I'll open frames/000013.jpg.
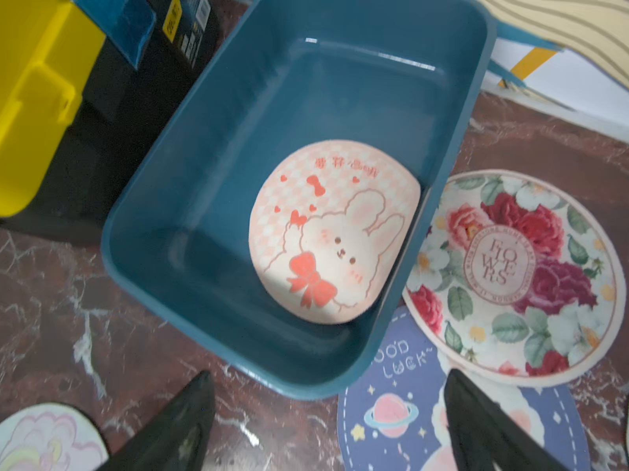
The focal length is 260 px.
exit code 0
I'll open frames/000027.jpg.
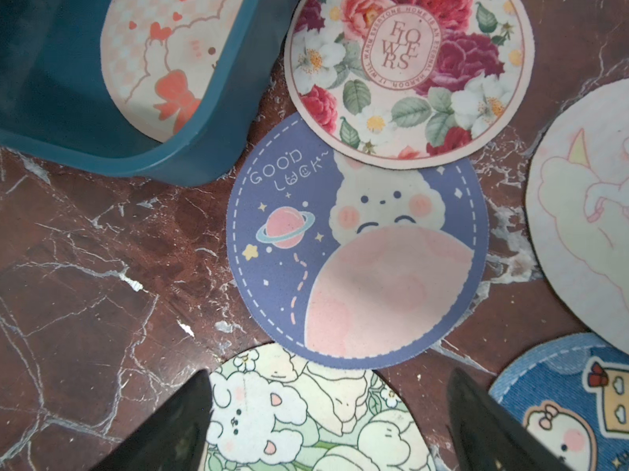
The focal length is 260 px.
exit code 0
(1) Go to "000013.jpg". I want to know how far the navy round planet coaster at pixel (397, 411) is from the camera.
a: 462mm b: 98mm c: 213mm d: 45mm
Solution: c: 213mm
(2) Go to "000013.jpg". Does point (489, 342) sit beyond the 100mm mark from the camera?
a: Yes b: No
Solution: a: Yes
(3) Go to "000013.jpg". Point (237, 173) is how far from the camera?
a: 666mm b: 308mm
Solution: b: 308mm
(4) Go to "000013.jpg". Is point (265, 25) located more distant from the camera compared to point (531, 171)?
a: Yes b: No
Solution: a: Yes
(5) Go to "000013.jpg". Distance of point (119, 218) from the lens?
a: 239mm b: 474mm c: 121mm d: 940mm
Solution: a: 239mm
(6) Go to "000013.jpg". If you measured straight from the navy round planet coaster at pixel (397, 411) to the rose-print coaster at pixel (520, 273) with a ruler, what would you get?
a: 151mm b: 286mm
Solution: a: 151mm
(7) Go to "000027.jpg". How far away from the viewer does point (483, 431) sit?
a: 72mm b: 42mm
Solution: a: 72mm
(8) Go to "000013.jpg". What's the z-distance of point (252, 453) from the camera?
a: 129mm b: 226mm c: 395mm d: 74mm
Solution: b: 226mm
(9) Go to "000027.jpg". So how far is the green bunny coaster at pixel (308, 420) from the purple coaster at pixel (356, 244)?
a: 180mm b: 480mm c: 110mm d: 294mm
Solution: c: 110mm
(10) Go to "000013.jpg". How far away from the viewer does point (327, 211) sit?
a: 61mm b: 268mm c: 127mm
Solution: b: 268mm
